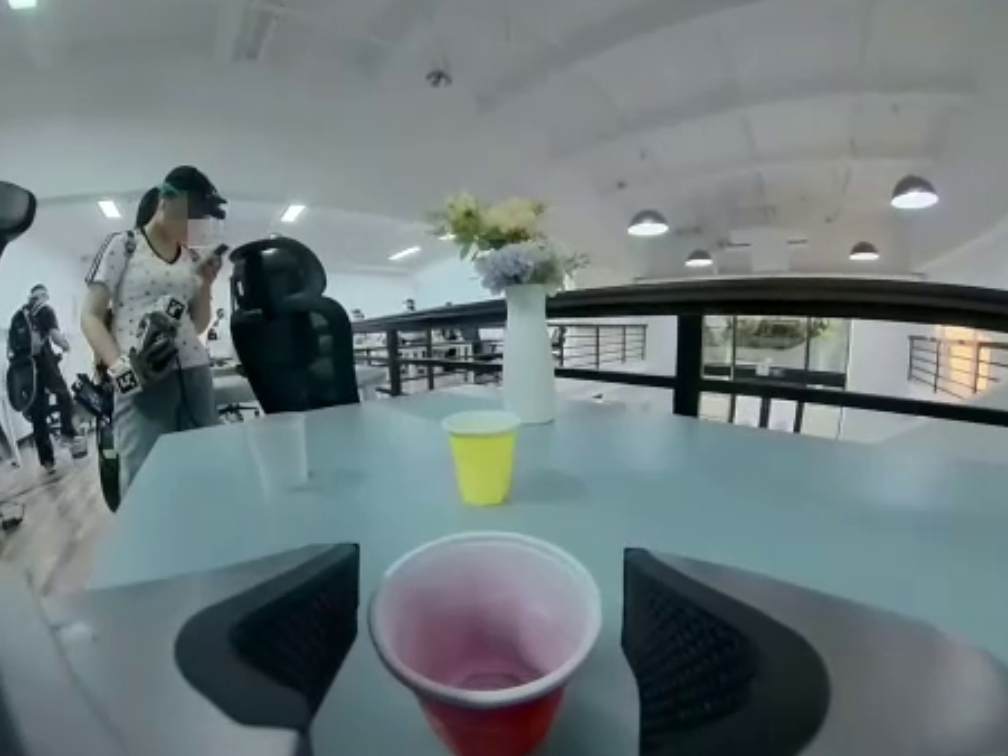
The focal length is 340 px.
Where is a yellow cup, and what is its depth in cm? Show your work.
Location: (481, 455)
Edge pixels: (452, 457), (515, 457)
Apparent span = 515 − 452 = 63 px
True span ≈ 5.7 cm
Distance = focal length × true span ÷ apparent span = 340 × 5.7 ÷ 63 = 30.8 cm
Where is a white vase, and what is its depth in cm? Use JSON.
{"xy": [530, 354], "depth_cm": 56.8}
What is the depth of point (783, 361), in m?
4.937
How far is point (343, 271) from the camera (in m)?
4.414
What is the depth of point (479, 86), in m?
2.841
